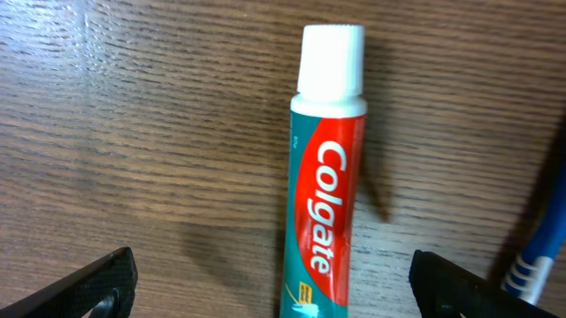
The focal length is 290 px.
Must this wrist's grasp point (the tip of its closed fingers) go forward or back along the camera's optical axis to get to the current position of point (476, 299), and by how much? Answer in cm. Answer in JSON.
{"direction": "back", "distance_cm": 2.9}

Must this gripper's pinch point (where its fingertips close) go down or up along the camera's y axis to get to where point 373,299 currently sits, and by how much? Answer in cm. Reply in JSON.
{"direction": "down", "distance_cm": 2.6}

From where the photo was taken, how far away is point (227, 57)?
0.300 ft

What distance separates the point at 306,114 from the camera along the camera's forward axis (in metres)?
0.078

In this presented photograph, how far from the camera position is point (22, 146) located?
0.334 feet

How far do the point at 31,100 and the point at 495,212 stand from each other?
0.565 feet

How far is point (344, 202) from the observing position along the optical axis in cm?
8.5

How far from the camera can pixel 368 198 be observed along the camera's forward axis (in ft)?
0.351

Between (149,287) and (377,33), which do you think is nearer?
(377,33)

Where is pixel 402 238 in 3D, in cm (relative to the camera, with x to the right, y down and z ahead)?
(4.8, 3.2, 11.3)

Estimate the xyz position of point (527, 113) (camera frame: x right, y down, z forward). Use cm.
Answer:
(8.4, -1.5, 9.6)

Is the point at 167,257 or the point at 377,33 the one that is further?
the point at 167,257

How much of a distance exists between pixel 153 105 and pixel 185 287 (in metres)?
0.078

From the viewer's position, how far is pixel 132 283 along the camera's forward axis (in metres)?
0.092

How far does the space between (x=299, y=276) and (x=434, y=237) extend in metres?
0.057

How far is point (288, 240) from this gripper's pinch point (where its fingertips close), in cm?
0.8

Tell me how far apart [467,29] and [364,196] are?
2.49 inches

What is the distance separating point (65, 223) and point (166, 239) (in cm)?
4.0

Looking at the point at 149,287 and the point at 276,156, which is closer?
the point at 276,156

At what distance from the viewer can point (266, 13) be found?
0.087 m

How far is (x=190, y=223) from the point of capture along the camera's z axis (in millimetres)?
112

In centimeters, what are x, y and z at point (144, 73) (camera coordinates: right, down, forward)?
(-4.4, -2.7, 9.3)

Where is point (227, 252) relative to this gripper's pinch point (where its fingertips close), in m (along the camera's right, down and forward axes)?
(-0.021, 0.003, 0.021)

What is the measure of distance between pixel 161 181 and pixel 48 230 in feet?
0.175

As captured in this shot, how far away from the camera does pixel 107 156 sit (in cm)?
10.3
